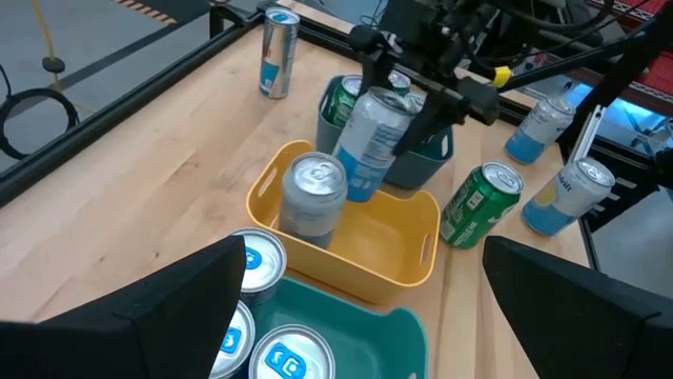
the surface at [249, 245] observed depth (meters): 0.249
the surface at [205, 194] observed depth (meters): 0.437
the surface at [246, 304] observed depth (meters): 0.236
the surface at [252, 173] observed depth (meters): 0.480
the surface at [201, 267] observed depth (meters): 0.080
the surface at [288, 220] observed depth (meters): 0.339
